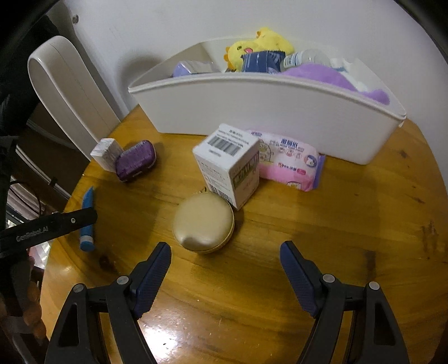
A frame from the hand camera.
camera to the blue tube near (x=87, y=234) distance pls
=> The blue tube near (x=87, y=234) sits 16.3 centimetres from the camera.
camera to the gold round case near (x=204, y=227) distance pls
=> The gold round case near (x=204, y=227) sits 14.2 centimetres from the camera.
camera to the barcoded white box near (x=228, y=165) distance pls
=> The barcoded white box near (x=228, y=165) sits 11.6 centimetres from the camera.
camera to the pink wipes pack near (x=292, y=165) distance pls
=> The pink wipes pack near (x=292, y=165) sits 15.6 centimetres from the camera.
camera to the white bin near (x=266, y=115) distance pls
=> The white bin near (x=266, y=115) sits 15.3 centimetres from the camera.
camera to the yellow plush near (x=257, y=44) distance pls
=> The yellow plush near (x=257, y=44) sits 20.2 centimetres from the camera.
